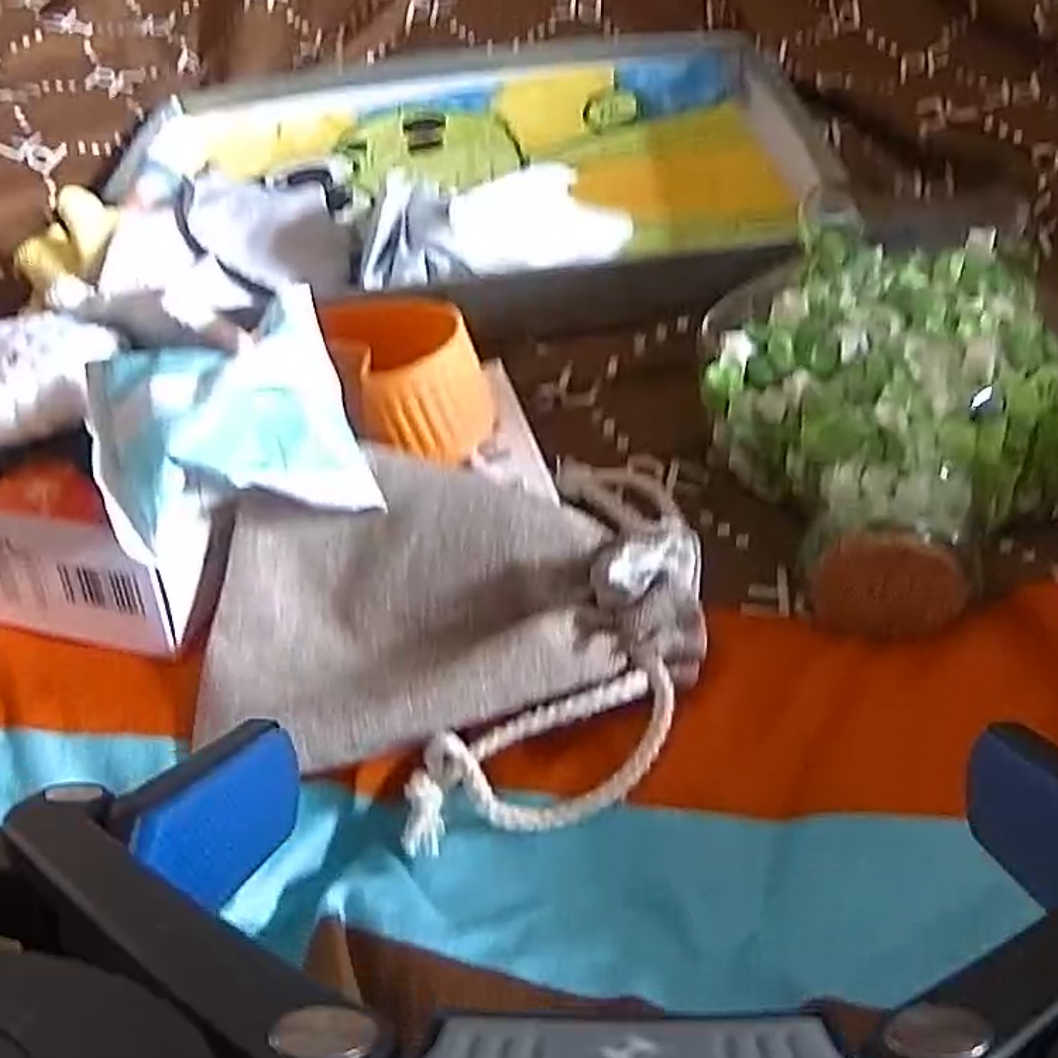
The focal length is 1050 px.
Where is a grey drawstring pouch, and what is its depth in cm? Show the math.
Position in the image: (474, 615)
Endpoints: (433, 848), (471, 471)
Apparent size = √((471 - 433)² + (848 - 471)²) = 379 px
Real size ≈ 10.5 cm
Depth = focal length · real size / apparent size = 1050 · 10.5 / 379 = 29.1 cm
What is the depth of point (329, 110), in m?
0.584
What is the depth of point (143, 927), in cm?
6.5
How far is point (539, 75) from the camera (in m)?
0.593
